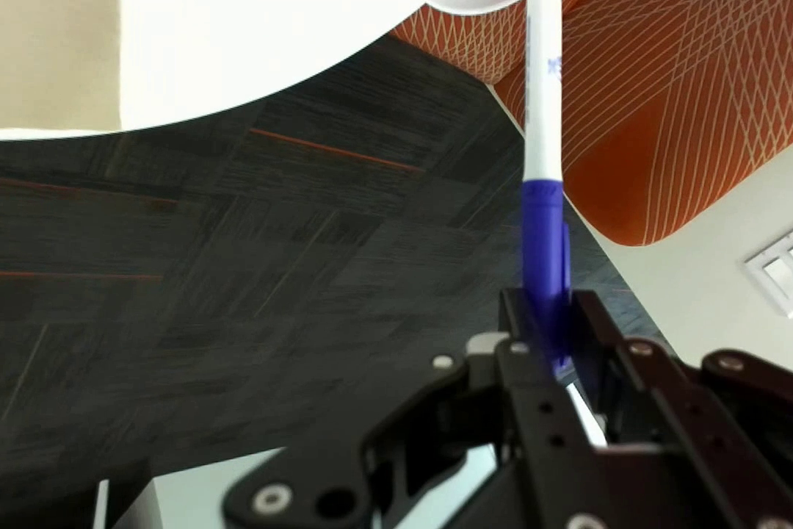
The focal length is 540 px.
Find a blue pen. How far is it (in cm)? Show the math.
Location: (544, 245)
Edge pixels: (523, 184), (562, 183)
Size in pixels = √((562 - 523)² + (184 - 183)²) = 39 px
Actual size ≈ 1.1 cm
Distance from the camera = focal length × actual size / size in pixels = 540 × 1.1 / 39 = 15.2 cm
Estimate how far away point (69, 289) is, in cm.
140.3
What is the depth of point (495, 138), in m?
1.667
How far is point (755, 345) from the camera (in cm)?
90.6
